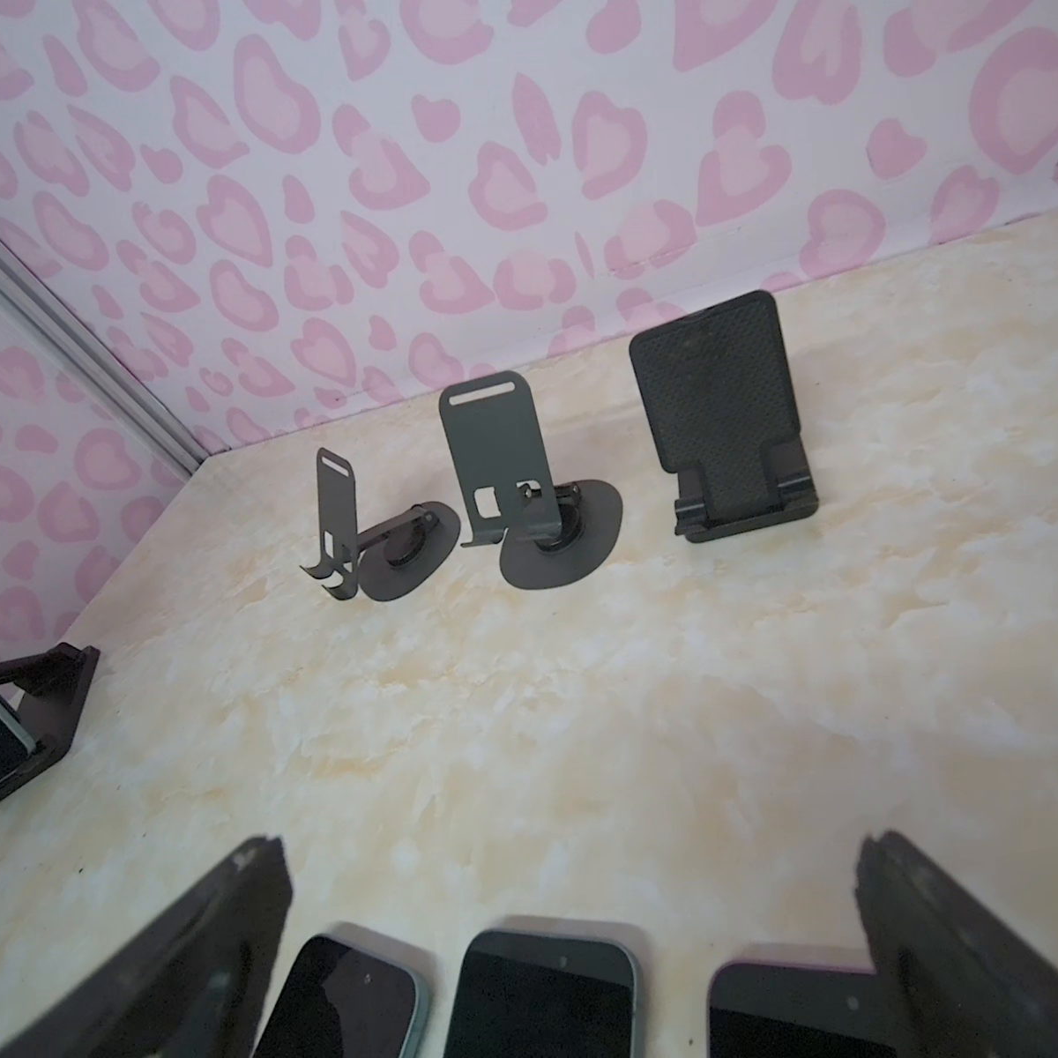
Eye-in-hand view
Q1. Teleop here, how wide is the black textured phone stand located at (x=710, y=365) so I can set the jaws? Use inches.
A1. 2.7 inches

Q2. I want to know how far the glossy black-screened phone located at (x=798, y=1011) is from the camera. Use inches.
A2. 6.9 inches

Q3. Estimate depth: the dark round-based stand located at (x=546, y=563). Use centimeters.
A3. 35.8 centimeters

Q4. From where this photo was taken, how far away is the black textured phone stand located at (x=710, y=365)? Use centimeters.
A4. 27.8 centimeters

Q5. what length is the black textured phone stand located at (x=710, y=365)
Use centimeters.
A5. 10.4 centimeters

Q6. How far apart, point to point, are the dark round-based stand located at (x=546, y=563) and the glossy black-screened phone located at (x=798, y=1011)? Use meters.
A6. 0.230 meters

